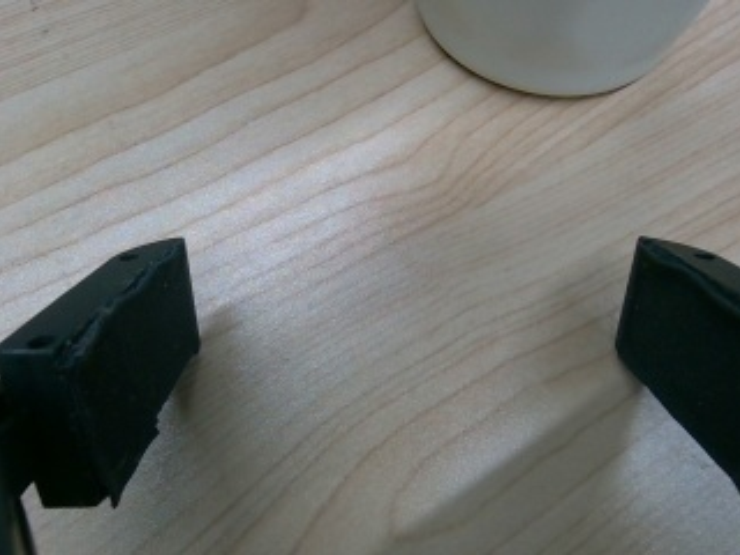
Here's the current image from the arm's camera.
(1) How far does the camera sit from the spot at (412, 509)? Report lengths in inches. Tell me briefly.
Solution: Close to 3.4 inches.
(2) Tell me how far into the scene the spot at (415, 165) sits, measured from the camera. Report lengths in inches. Answer in a sentence.
Solution: It's roughly 4.5 inches from the lens.
(3) Tell me the distance from the camera to the spot at (114, 227). Report lengths in inches. Tell me briefly.
Solution: Estimated at 4.2 inches.
(4) More than 2 inches between the camera and the spot at (607, 24)? (yes/no)
Solution: Yes
